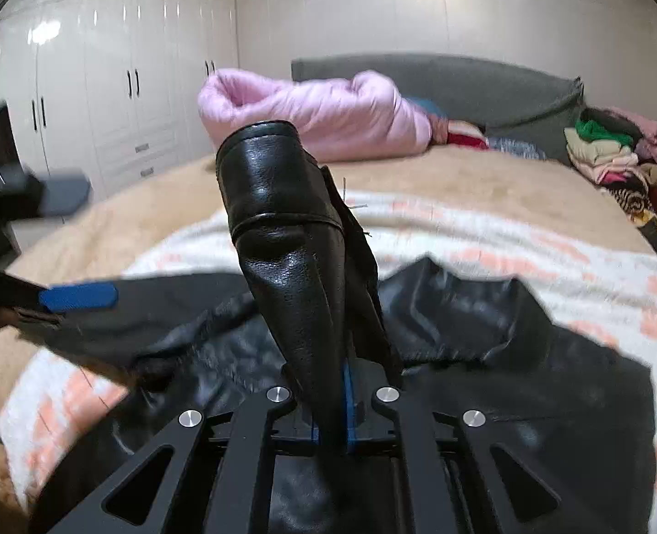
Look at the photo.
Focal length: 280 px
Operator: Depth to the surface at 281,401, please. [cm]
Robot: approx. 7.6 cm
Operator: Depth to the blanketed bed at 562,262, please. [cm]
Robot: approx. 33.7 cm
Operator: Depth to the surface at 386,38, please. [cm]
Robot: approx. 153.9 cm
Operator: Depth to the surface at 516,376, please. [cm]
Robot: approx. 16.9 cm
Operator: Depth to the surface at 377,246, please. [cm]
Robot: approx. 39.4 cm
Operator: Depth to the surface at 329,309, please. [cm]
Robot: approx. 8.6 cm
